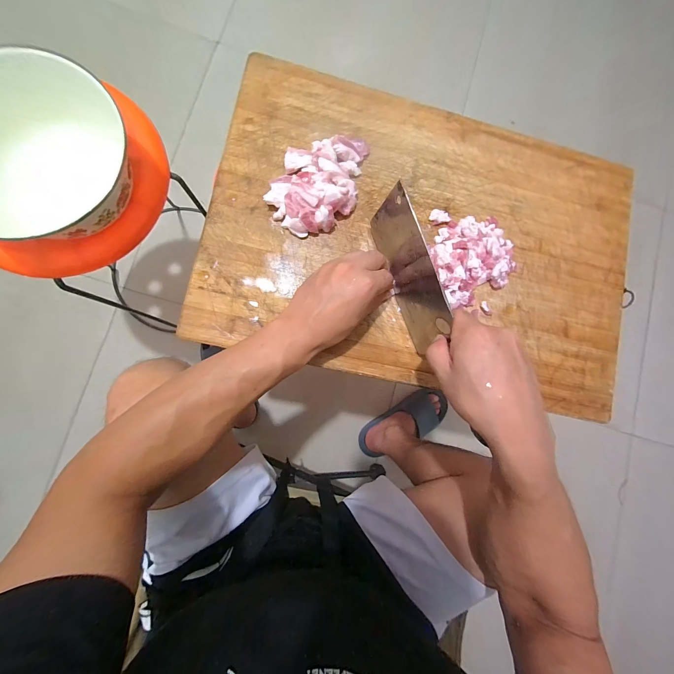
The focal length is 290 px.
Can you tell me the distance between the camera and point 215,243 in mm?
350

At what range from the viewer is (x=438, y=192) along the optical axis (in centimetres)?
39.6

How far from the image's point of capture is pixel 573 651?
0.242 metres

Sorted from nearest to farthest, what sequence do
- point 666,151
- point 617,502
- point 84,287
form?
point 84,287, point 617,502, point 666,151

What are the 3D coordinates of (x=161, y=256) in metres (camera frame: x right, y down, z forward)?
(-0.483, -0.221, 0.786)

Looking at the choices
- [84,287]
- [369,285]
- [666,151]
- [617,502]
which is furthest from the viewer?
[666,151]

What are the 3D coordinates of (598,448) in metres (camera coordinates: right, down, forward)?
(0.886, 0.377, 0.964)

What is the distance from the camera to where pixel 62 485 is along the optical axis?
224 mm

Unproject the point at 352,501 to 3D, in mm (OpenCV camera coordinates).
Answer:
(27, 294, 508)

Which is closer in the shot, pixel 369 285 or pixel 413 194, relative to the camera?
pixel 369 285

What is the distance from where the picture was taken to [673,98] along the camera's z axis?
1174 mm

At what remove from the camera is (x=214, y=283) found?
1.140 feet

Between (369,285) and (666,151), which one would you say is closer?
(369,285)

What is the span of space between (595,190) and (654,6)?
1.490 m

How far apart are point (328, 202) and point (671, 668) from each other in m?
1.762

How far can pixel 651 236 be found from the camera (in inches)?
39.03

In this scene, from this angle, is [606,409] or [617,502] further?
[617,502]

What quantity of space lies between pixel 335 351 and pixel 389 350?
0.070m

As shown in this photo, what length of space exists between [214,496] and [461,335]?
14.32 inches

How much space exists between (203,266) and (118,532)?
0.876 feet

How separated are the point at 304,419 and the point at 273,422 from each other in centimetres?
8.4

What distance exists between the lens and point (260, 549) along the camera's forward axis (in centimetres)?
40.6

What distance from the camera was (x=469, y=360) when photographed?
245 mm
